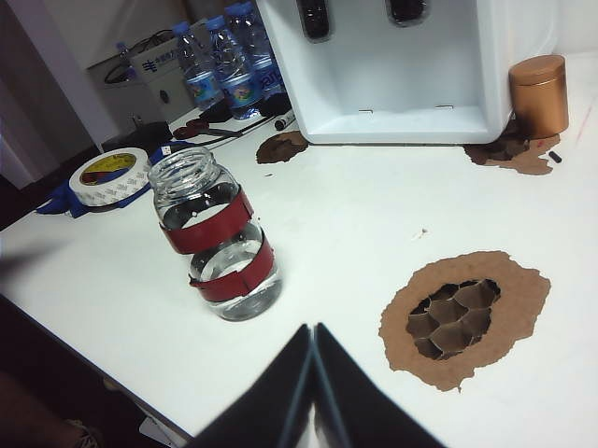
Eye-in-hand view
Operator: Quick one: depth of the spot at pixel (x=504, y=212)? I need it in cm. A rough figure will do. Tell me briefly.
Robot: I'd say 33 cm.
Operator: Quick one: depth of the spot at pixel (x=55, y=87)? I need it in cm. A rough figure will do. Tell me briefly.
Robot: I'd say 364 cm.
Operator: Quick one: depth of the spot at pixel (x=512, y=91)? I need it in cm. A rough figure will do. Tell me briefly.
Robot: I'd say 40 cm.
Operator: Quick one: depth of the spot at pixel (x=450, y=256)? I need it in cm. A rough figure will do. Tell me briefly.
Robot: I'd say 31 cm.
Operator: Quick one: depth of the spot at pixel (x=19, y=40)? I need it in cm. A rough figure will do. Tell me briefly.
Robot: I'd say 336 cm.
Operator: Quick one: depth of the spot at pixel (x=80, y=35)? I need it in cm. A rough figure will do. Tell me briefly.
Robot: I'd say 213 cm.
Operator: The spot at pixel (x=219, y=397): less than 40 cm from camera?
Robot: Yes
